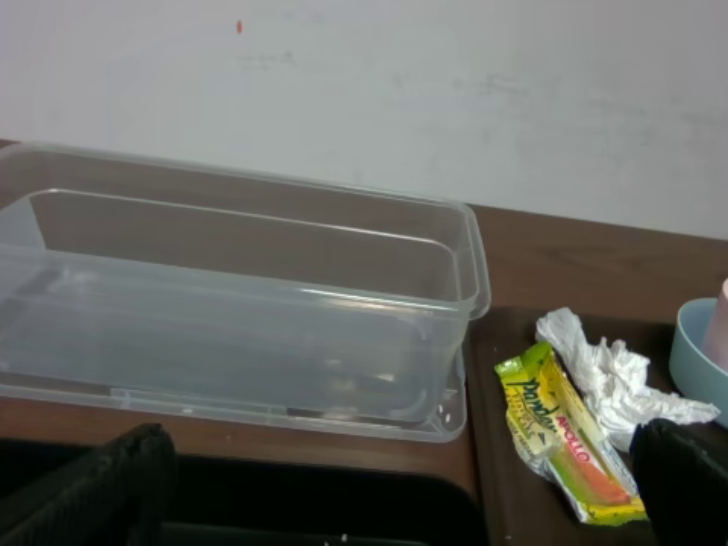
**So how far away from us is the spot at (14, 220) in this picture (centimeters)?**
34.9

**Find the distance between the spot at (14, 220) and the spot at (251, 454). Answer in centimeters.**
23.0

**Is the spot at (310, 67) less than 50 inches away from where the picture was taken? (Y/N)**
Y

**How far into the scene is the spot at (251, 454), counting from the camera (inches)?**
11.2

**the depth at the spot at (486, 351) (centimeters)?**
37.0

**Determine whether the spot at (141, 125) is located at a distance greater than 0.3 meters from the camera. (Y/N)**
Y

